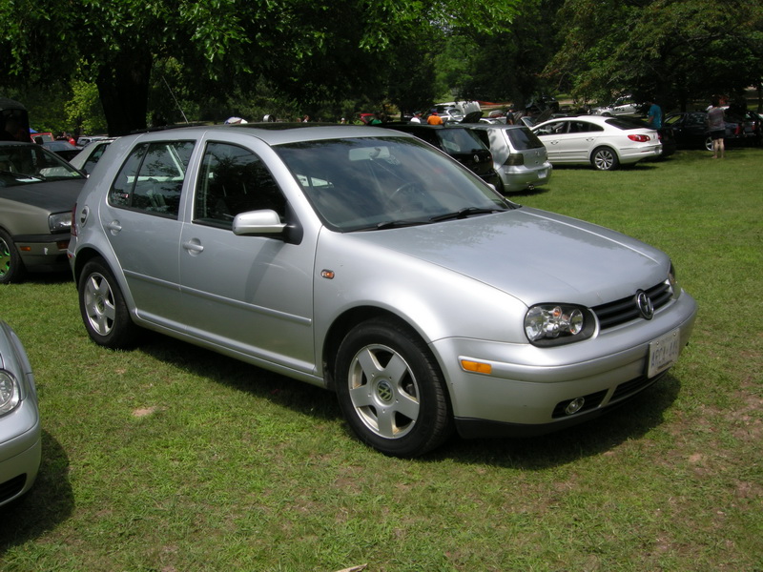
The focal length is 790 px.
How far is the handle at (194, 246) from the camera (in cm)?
422.4
